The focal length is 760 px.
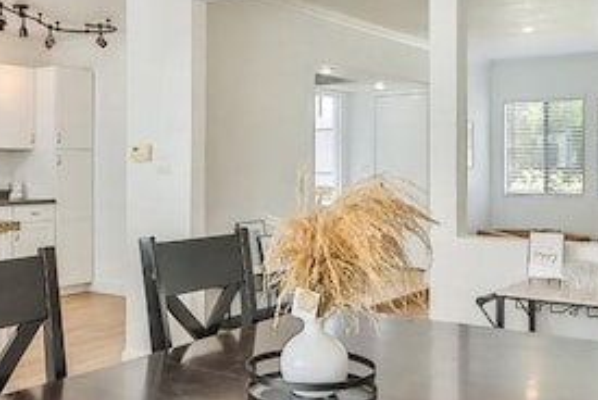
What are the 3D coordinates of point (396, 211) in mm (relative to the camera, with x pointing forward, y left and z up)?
(1550, -194, -25)

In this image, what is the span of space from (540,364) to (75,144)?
6.05 metres

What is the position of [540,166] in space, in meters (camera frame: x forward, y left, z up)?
(9.19, -2.82, 0.39)

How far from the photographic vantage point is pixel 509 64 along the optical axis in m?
9.30

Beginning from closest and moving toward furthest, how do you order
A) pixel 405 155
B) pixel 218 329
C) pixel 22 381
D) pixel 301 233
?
pixel 301 233, pixel 218 329, pixel 22 381, pixel 405 155

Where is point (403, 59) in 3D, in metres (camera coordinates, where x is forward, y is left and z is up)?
(7.46, -0.99, 1.35)

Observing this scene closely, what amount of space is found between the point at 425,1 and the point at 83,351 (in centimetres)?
349

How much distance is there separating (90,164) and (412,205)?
621cm

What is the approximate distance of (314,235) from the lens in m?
1.53

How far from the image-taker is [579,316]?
10.9ft

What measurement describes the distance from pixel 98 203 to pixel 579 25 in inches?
185

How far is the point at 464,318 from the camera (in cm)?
353

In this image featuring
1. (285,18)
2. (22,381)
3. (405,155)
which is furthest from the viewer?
(405,155)

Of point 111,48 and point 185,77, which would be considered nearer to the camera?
point 185,77

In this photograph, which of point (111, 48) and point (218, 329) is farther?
point (111, 48)

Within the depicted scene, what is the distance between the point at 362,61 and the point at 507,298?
4.07 m

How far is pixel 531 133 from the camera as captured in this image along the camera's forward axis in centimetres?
924

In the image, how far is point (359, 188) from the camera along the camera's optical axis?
158cm

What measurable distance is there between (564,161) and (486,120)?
3.30 ft

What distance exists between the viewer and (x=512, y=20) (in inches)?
259

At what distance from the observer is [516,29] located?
7012 mm

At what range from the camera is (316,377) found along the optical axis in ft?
5.03
